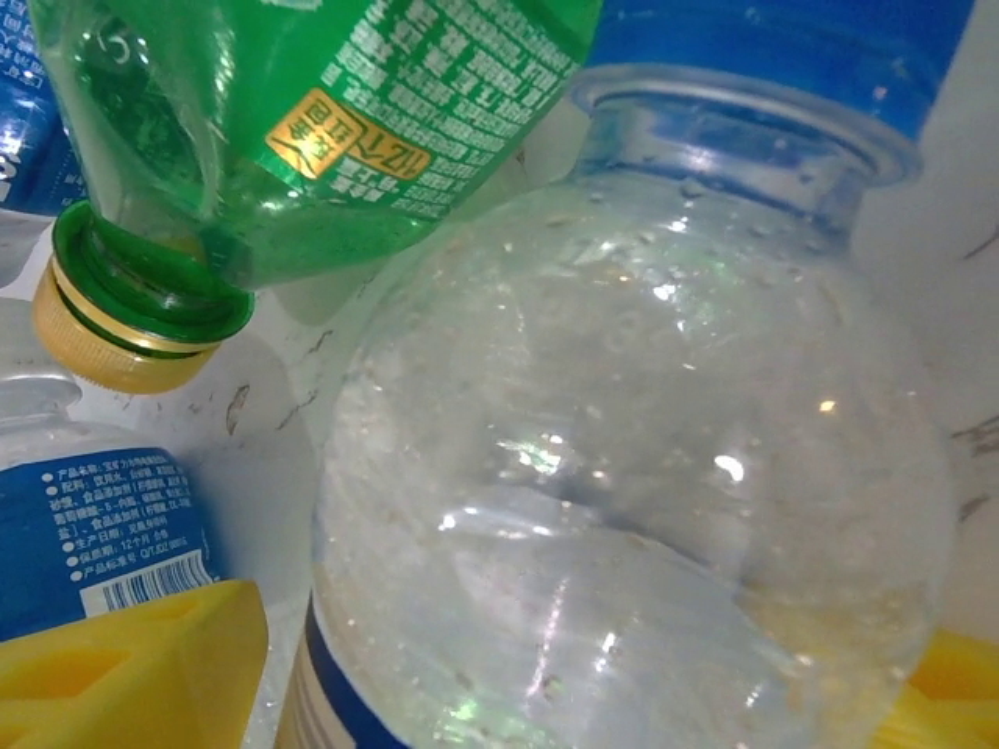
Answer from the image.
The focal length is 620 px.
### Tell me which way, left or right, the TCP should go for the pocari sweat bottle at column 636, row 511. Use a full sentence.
Aligning the TCP with the pocari sweat bottle at column 636, row 511 requires a shift to the right.

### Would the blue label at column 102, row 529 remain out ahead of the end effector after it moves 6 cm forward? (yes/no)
no

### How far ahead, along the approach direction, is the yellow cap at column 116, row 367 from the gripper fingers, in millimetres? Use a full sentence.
Along where the gripper points, the separation between its tips and the yellow cap at column 116, row 367 is 20 mm.

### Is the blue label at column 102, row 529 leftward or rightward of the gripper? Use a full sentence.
Relative to the end effector, the blue label at column 102, row 529 falls on the left.

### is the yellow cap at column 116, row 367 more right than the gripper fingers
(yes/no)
no

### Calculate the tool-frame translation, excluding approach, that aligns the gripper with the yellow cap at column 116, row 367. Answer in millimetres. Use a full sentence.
The in-plane displacement from the gripper axis to the yellow cap at column 116, row 367 amounts to 62 mm left and 32 mm up.

